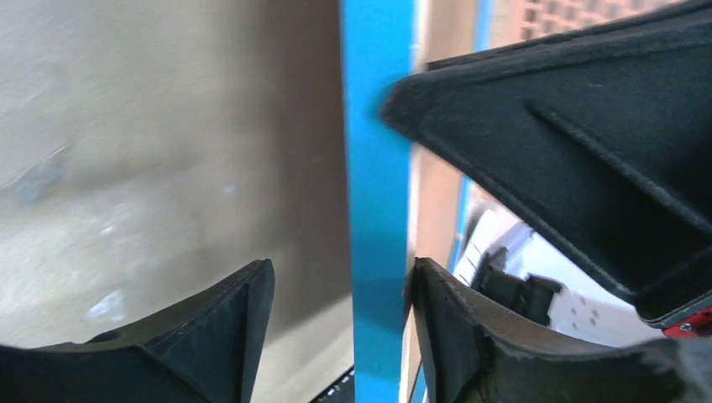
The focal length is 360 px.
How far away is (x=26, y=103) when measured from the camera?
0.139 m

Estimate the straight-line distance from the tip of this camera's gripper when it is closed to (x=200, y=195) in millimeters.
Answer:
104

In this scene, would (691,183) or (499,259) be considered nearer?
(691,183)

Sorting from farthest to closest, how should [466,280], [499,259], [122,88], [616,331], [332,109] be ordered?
1. [499,259]
2. [466,280]
3. [616,331]
4. [332,109]
5. [122,88]

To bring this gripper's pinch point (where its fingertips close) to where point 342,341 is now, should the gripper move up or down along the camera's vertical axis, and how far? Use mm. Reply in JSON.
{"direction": "down", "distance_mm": 109}

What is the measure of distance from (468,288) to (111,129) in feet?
0.545

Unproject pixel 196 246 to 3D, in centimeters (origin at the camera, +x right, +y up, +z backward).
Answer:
(-9.6, -2.4, -20.9)

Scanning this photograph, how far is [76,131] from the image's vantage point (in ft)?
0.501

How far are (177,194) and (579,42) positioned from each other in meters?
0.189

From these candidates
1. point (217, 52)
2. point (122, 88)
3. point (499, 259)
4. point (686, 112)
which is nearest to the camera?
point (686, 112)

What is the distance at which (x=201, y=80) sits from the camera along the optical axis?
187mm

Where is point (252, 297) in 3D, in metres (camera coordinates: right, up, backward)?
(-0.036, -0.031, -0.120)

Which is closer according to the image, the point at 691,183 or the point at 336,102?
the point at 691,183

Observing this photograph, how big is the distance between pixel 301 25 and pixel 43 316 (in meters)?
0.204

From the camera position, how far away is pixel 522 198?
92mm

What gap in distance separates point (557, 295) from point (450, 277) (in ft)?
1.561

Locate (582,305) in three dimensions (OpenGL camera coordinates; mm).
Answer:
(293, -133, -474)

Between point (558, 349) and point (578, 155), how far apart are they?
0.048 m

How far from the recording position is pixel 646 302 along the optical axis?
0.081 m

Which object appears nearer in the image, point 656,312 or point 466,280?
point 656,312

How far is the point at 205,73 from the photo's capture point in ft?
0.616

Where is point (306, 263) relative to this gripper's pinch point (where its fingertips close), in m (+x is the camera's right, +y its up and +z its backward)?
(-0.036, -0.021, -0.136)

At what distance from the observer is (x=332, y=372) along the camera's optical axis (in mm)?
353

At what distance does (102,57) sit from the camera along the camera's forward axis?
153mm

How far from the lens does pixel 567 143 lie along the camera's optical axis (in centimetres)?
8.4

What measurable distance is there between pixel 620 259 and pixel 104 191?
0.200 m

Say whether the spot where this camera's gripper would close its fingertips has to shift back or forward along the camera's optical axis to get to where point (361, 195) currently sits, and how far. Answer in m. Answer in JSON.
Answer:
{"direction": "back", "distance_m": 0.034}
